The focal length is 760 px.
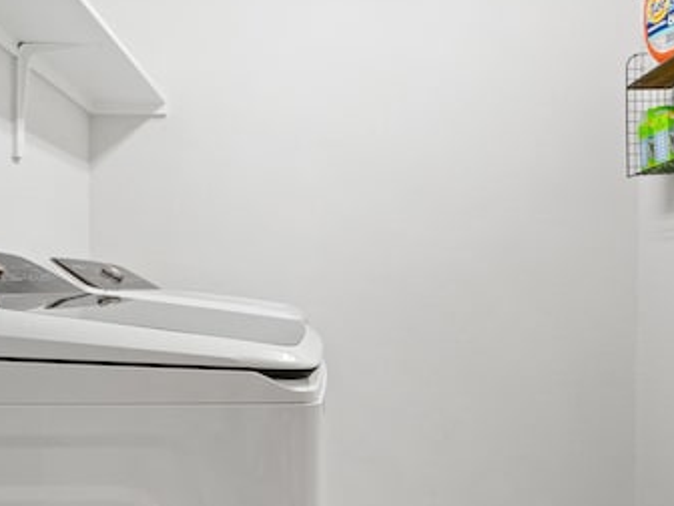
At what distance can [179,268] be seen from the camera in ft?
9.19

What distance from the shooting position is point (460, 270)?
2.72 meters

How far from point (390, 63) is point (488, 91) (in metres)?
0.37

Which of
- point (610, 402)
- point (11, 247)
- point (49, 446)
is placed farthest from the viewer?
point (610, 402)

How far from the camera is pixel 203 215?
2801mm

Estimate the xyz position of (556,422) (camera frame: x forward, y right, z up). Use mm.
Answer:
(2653, 790, -610)

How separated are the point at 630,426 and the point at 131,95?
2091 millimetres

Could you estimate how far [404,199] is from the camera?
9.00 feet

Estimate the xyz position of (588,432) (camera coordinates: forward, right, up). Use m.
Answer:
(2.64, 0.91, -0.65)

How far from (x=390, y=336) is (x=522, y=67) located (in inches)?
42.7

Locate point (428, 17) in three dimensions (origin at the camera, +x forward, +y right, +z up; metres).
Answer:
(2.75, 0.33, 0.85)

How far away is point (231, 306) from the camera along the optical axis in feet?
4.43

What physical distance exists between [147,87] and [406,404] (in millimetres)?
1381

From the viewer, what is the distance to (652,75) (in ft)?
7.51

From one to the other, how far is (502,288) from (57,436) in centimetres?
200

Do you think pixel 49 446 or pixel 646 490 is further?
pixel 646 490

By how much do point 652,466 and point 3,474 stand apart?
7.17ft

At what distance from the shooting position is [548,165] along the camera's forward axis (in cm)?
270

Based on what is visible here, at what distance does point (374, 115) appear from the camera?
2759mm

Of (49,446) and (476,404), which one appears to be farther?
(476,404)

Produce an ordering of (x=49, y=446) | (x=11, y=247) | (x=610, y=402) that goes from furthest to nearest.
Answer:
(x=610, y=402)
(x=11, y=247)
(x=49, y=446)

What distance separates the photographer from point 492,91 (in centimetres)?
272

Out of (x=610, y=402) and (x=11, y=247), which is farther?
(x=610, y=402)
